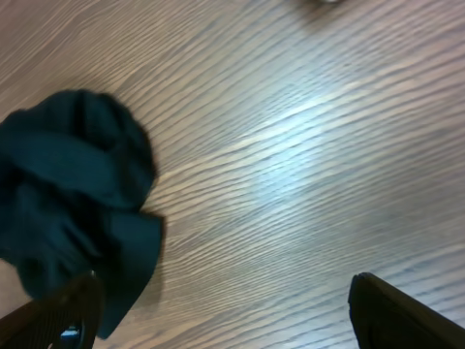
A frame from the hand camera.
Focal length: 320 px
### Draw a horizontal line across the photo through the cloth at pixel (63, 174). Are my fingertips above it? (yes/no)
No.

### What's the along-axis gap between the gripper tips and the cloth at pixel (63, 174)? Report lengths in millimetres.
That'd be 203 mm.

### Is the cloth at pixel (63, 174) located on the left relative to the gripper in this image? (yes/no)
yes

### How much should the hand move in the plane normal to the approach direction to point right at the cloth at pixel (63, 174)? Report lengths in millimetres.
Move the gripper 158 mm left and 56 mm down.

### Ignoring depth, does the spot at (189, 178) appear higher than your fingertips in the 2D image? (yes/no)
Yes.

